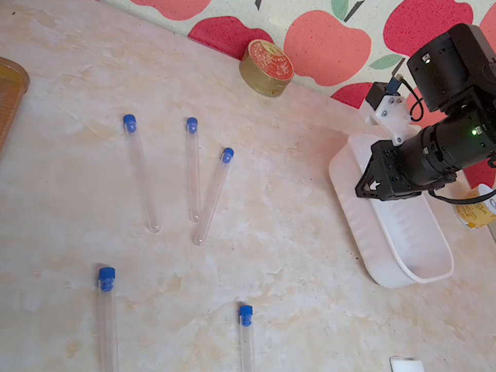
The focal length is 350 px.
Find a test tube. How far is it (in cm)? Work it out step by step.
Location: (127, 119)
Edge pixels: (127, 114), (154, 232)
Size in pixels = √((154 − 127)² + (232 − 114)²) = 121 px
Physical size ≈ 15.8 cm
Depth = focal length × physical size ÷ size in pixels = 350 × 15.8 ÷ 121 = 45.7 cm
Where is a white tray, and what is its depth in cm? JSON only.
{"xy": [409, 226], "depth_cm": 58.4}
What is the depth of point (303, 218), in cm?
53.2
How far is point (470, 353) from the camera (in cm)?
56.6
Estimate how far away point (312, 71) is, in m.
0.722
